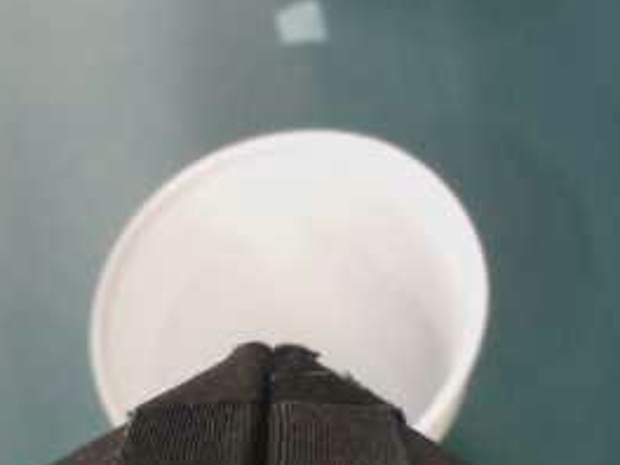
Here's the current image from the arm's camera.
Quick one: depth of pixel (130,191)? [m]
Roughly 0.385 meters

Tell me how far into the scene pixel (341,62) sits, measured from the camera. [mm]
Roughly 394 millimeters

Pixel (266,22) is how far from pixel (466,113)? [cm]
Roughly 6.4 centimeters

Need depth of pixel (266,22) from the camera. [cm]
Roughly 40.5 centimeters

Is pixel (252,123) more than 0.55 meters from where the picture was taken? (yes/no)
No

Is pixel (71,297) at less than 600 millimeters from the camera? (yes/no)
Yes

